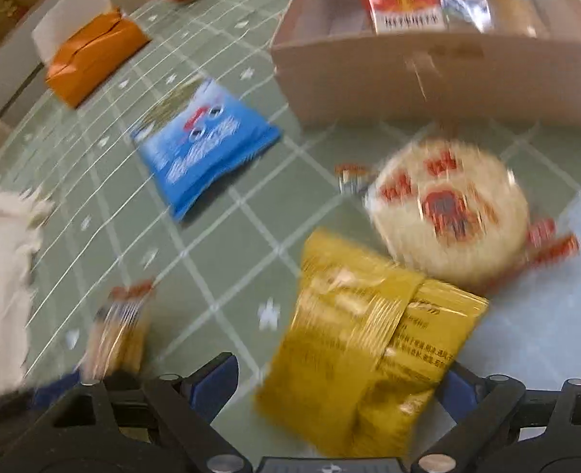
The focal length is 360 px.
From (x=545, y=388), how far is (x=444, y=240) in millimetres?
88

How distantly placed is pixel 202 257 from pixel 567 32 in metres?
0.305

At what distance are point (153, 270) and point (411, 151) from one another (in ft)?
0.612

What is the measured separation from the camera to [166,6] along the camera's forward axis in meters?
0.521

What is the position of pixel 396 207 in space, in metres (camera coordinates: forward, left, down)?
(0.169, -0.051, -0.015)

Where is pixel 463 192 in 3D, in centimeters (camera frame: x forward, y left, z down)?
(16.0, -8.3, -2.3)

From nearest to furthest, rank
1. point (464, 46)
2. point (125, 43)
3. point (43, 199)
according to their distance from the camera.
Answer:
point (464, 46), point (43, 199), point (125, 43)

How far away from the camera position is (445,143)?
174 mm

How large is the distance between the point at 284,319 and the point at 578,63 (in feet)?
0.722

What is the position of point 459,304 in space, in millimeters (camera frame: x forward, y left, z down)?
(105, -54, 21)

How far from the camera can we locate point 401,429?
0.354 feet

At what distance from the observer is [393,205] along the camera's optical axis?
170 millimetres

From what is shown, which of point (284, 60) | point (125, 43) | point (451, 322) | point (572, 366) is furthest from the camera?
point (125, 43)

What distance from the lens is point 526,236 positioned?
5.67 inches

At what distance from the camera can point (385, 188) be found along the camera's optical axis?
175mm

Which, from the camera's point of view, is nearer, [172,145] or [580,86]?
[580,86]

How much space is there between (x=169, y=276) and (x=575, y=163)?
0.894 feet

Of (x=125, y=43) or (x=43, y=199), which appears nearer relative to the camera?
(x=43, y=199)

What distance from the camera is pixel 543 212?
0.525 feet

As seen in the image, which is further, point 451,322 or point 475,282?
point 475,282

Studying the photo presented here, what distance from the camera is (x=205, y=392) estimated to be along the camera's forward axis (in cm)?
9.7

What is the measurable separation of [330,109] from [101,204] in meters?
0.226

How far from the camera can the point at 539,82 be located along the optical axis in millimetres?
154
